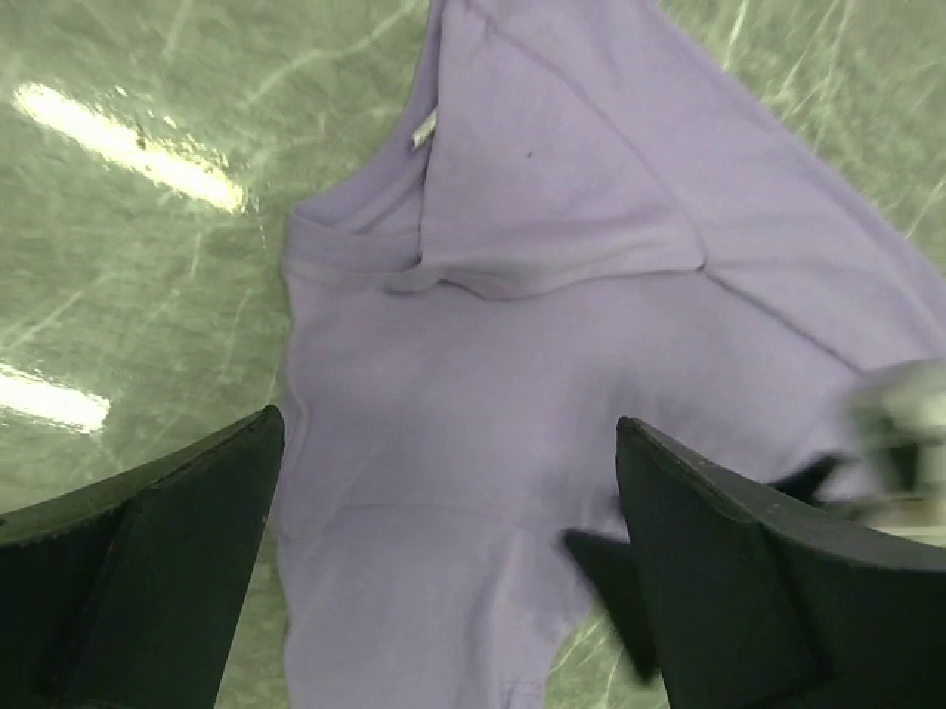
The distance from the camera to the small white tag located at [429, 126] is 29.4 centimeters.
To be in line with the lavender cloth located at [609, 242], the fingertips should slide 8.8 centimeters to the right.
In this image, the small white tag located at [429, 126] sits on the gripper's left.
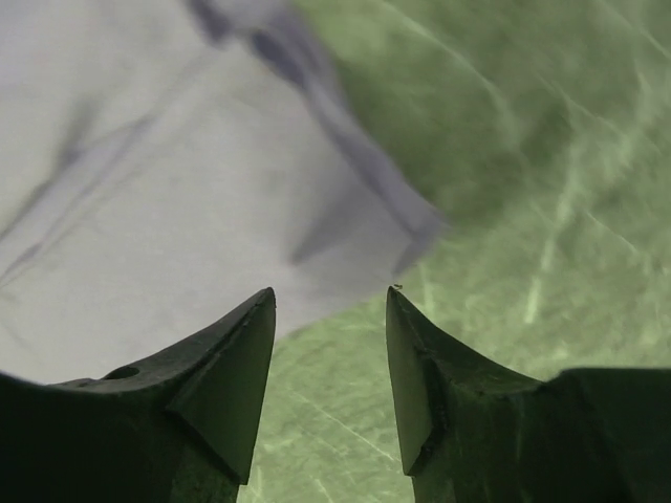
The distance from the camera to the lavender cloth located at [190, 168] is 15.5 centimeters.
To be in line with the lavender cloth, the fingertips should slide 5.3 centimeters to the left.
